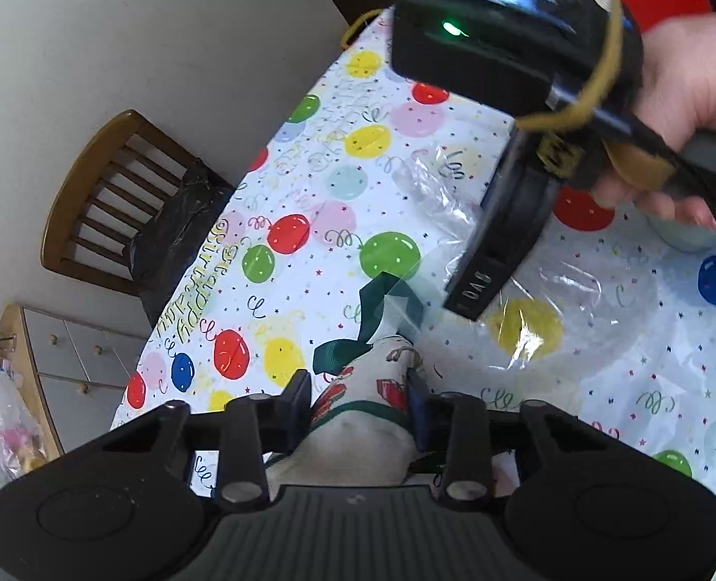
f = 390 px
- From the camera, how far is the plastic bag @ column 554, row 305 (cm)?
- 22.6 cm
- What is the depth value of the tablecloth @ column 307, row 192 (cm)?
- 34.3 cm
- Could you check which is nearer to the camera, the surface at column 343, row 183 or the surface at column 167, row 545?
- the surface at column 167, row 545
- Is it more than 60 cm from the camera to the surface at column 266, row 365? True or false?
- false
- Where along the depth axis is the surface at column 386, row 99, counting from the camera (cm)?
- 33.5 cm
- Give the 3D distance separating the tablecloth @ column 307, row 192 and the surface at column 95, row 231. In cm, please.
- 75.7 cm
